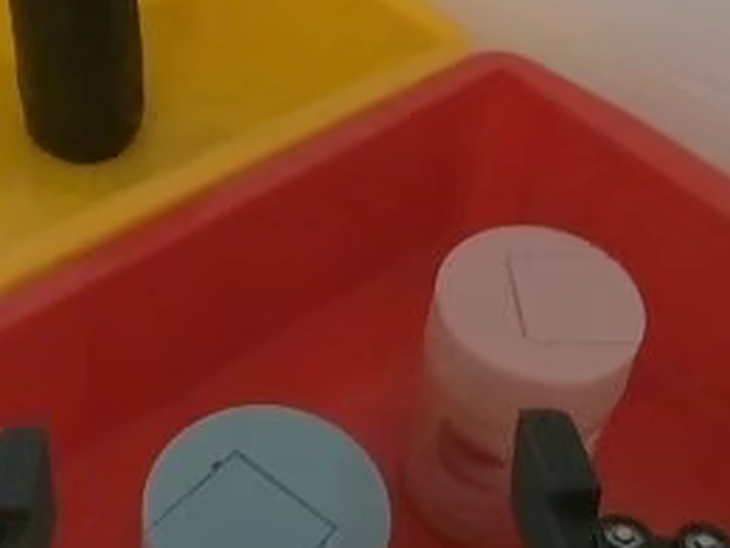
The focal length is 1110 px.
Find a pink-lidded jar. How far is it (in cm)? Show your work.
Position in the image: (540, 321)
Endpoints: (425, 368), (611, 411)
Size in pixels = √((611 - 425)² + (411 - 368)²) = 191 px
Real size ≈ 4.4 cm
Distance = focal length · real size / size in pixels = 1110 · 4.4 / 191 = 25.6 cm
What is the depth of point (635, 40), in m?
0.393
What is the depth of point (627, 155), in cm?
32.7
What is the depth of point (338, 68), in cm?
41.4
